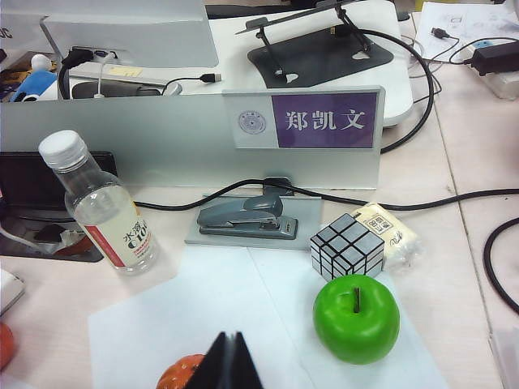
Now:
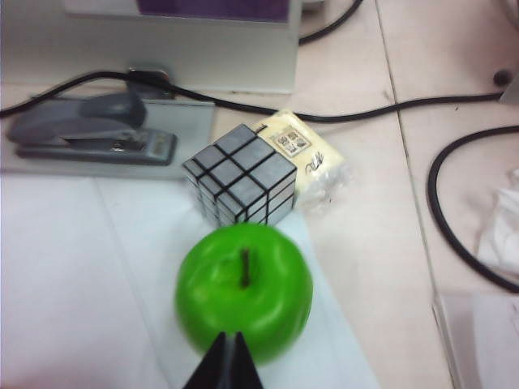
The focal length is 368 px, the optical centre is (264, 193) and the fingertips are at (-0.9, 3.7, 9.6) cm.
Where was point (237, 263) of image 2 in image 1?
[352, 295]
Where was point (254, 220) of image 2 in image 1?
[358, 274]
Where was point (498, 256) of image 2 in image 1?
out of view
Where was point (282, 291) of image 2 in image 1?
[380, 314]
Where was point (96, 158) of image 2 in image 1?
[249, 235]
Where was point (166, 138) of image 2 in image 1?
[292, 222]
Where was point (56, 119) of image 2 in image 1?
[230, 211]
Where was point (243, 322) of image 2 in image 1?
[358, 330]
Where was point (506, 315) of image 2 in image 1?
out of view
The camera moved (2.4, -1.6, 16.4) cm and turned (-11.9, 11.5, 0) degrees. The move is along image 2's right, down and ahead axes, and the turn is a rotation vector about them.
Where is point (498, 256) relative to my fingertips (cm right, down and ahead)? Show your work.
In image 1: out of view, so can't triangulate
Depth ~ 27.3 cm
Right of the camera ~ 17.2 cm
Down from the camera ~ 4.7 cm
From the fingertips = (right, down, depth) - fingertips = (17.2, 4.7, 27.3) - (-0.9, 3.7, 9.6) = (18.1, 1.0, 17.7) cm
Between the fingers? no
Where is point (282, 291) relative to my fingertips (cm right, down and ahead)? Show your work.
In image 1: (380, 314)
Lens distortion: small
Corrected for the turn = (380, 314) rotated by (11.9, -11.5, 0) degrees = (299, 230)
Disparity in y = 230 - 291 = -61 px
Pixels from centre = 230 - 193 = 37 px
Depth = (focal length * move down - pixels from centre * move ahead) / disparity = (368 * (-1.6) - 37 * 16.4) / (-61) = (-588.8 - 606.8) / (-61) = -1195.6 / (-61) = 19.6 cm
Right of the camera = (x - centre x) * depth / focal length = (282 - 264) * 19.6 / 368 = 1.0 cm
Down from the camera = (y - centre y) * depth / focal length = (291 - 193) * 19.6 / 368 = 5.2 cm
From the fingertips = (right, down, depth) - fingertips = (1.0, 5.2, 19.6) - (-0.9, 3.7, 9.6) = (1.9, 1.5, 10.0) cm
Between the fingers? no
